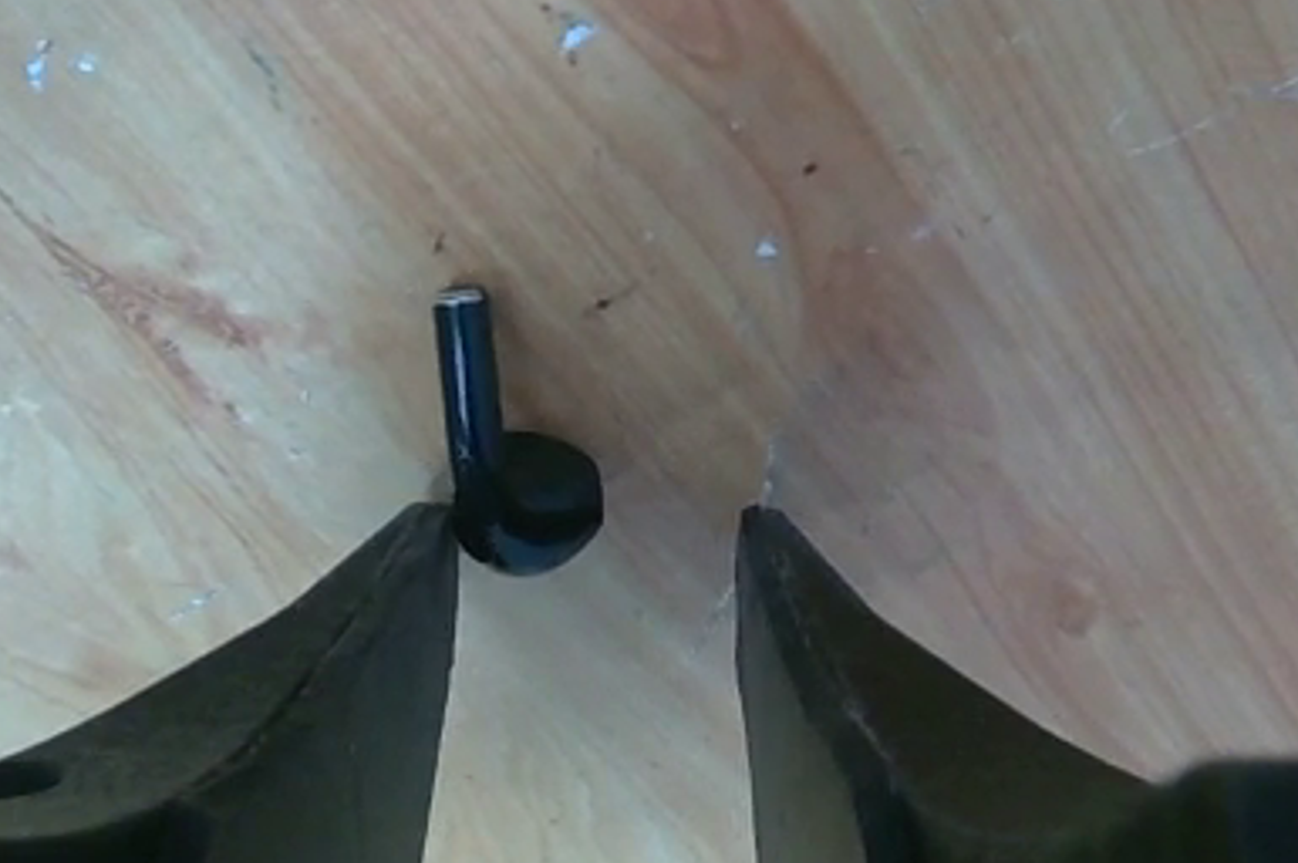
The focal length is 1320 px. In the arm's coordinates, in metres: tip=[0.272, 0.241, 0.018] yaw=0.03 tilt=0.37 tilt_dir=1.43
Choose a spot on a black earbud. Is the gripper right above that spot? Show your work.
Black earbud: at (520, 487)
Where the gripper would land: (593, 541)
Gap right in the image: about -0.008 m
Gap up in the image: about 0.008 m
Image right, in the arm's axes = (cos(yaw), sin(yaw)) = (cos(0.03), sin(0.03)) = (1.000, 0.030)
Image up, in the arm's axes = (-sin(yaw), cos(yaw)) = (-0.030, 1.000)
Move = gap right * image right + gap up * image up = -0.008 * (1.000, 0.030) + 0.008 * (-0.030, 1.000) = (-0.008, 0.008) m
New position = tip + move = (0.272, 0.241) + (-0.008, 0.008) = (0.264, 0.249) m
Distance to move = sqrt((-0.008)^2 + 0.008^2) = 0.011 m
Lined up (within 0.02 m)? 0.011 < 0.02, so yes
